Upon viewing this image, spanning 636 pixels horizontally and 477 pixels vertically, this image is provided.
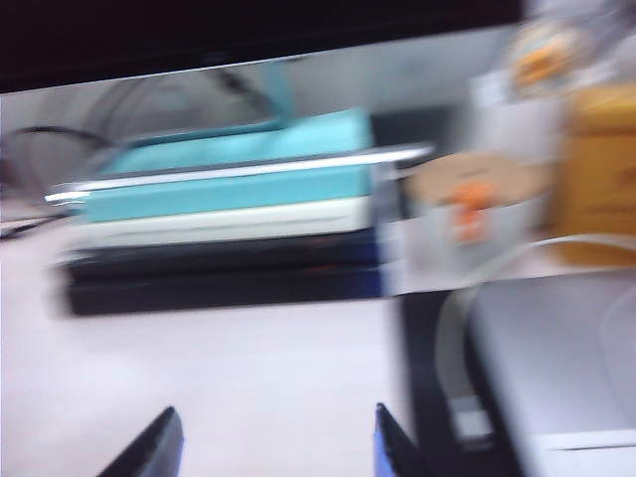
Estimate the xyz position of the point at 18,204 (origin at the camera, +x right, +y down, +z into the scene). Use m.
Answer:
(-0.449, -0.048, 0.667)

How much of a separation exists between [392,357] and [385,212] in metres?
0.133

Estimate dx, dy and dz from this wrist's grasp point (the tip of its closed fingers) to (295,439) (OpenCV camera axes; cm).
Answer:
(-0.8, 8.4, 17.5)

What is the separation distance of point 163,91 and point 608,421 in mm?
523

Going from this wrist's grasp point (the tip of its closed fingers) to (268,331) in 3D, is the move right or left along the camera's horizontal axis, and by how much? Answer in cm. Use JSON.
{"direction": "left", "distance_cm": 3.5}

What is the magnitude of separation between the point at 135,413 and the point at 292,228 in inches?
7.01

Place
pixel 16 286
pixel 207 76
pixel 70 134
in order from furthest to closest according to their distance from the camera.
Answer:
pixel 70 134, pixel 207 76, pixel 16 286

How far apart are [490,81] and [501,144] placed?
0.239 ft

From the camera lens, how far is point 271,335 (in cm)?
35.4

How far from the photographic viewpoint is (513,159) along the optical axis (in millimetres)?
392

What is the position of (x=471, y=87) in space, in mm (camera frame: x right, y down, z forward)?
(179, -180, 549)

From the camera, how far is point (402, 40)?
38.0cm

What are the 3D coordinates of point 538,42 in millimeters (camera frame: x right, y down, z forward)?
(177, -161, 374)

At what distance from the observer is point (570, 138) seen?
0.348 m

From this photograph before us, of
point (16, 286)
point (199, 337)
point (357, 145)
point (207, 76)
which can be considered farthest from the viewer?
point (207, 76)

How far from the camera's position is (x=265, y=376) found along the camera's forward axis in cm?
31.8

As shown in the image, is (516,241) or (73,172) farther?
(73,172)

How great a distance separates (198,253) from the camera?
382 millimetres

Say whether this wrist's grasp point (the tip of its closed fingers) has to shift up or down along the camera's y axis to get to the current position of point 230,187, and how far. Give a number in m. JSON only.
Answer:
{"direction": "up", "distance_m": 0.079}

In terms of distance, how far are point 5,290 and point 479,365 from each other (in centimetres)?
45.4

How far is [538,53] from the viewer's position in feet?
1.223

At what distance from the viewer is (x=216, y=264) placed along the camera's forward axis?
38.3 centimetres

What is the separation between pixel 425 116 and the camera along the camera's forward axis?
1.862 feet

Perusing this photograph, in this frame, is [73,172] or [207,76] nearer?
[207,76]

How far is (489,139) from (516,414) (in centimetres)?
24.5

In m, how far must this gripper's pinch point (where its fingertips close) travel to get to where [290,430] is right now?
0.198

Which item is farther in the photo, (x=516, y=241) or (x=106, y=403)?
(x=516, y=241)
